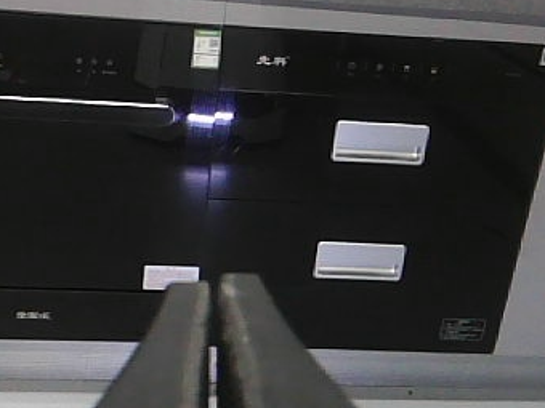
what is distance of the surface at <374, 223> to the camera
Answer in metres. 1.449 metres.
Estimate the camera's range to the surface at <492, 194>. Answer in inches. 57.3 inches.
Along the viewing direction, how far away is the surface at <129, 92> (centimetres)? 126.8 centimetres.
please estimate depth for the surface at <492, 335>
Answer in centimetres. 160.0 centimetres.
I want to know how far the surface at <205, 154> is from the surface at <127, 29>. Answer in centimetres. 25.2 centimetres.
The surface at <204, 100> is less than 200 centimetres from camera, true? Yes.
